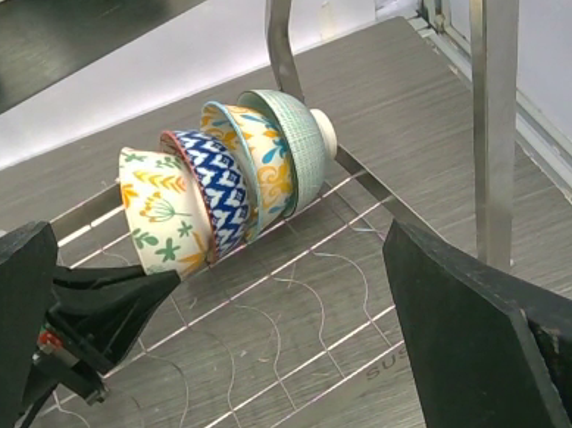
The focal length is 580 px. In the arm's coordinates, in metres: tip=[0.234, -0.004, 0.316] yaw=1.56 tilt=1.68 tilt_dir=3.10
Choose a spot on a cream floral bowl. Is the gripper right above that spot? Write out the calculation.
Cream floral bowl: pixel (166, 215)
Where the gripper would land: below the image
Error right in the image ≈ -0.100 m
Error up in the image ≈ 0.181 m
Image right, in the arm's axes = (cos(yaw), sin(yaw)) = (cos(1.56), sin(1.56)) = (0.011, 1.000)
Image up, in the arm's axes = (-sin(yaw), cos(yaw)) = (-1.000, 0.011)
Move = error right * image right + error up * image up = -0.100 * (0.011, 1.000) + 0.181 * (-1.000, 0.011) = (-0.182, -0.098) m
Goal = tip + move = (0.234, -0.004) + (-0.182, -0.098) = (0.052, -0.102) m
Distance to move = sqrt((-0.182)^2 + (-0.098)^2) = 0.207 m
Lined up (within 0.02 m)? 0.207 >= 0.02, so no
